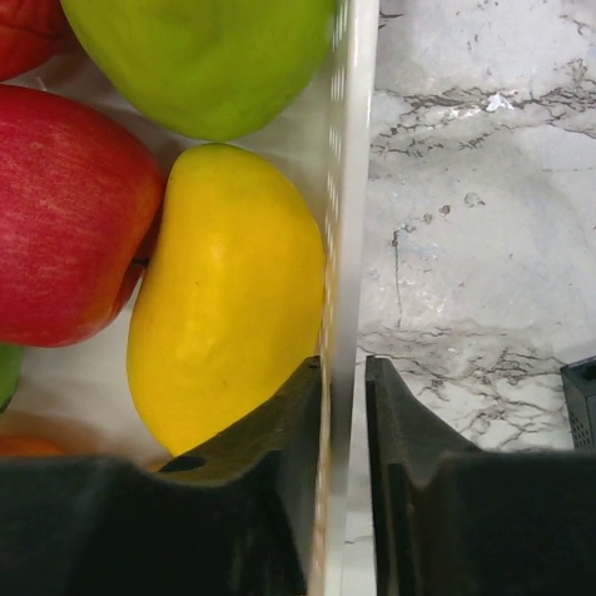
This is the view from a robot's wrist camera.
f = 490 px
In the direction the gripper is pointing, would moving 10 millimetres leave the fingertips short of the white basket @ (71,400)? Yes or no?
Yes
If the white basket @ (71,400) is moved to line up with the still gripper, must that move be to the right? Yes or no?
Yes
